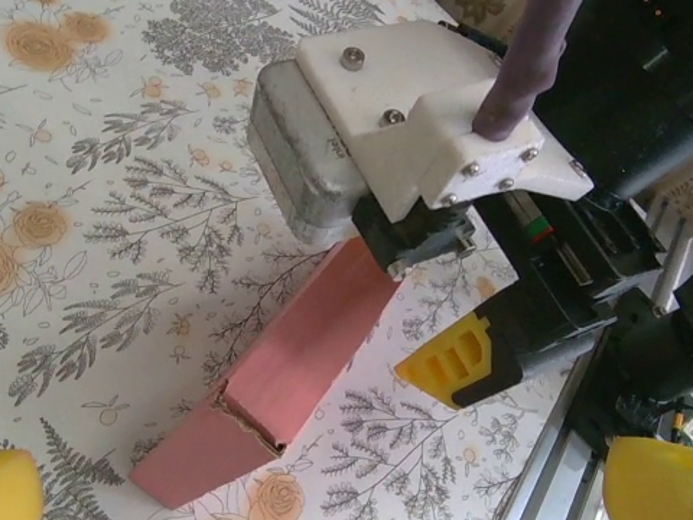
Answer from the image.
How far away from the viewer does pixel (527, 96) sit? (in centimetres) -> 11.4 centimetres
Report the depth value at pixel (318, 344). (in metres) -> 0.196 metres
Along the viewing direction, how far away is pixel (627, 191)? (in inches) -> 6.7 inches
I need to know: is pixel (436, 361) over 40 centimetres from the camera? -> no
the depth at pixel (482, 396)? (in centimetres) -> 19.1 centimetres
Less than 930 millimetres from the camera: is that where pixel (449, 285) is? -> yes
